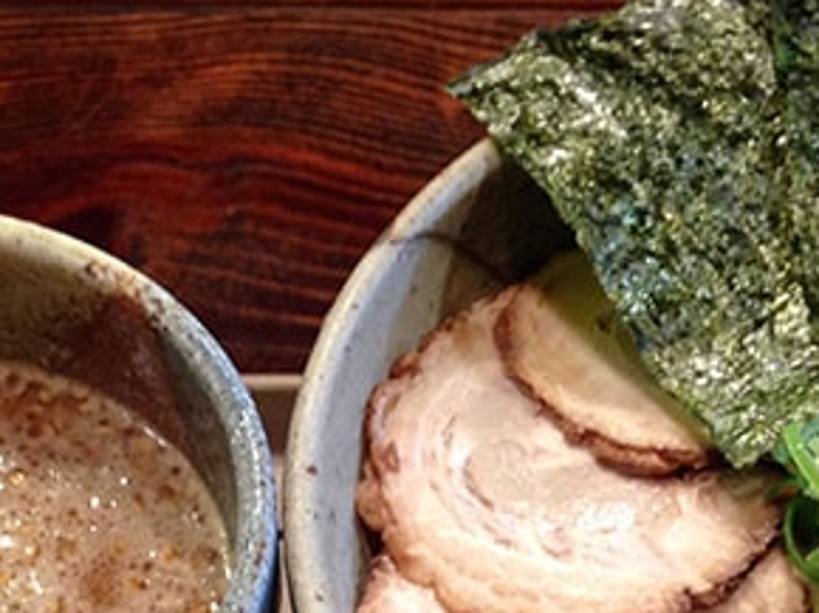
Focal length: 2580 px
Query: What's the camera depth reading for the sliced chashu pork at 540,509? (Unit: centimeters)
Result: 42.8 centimetres
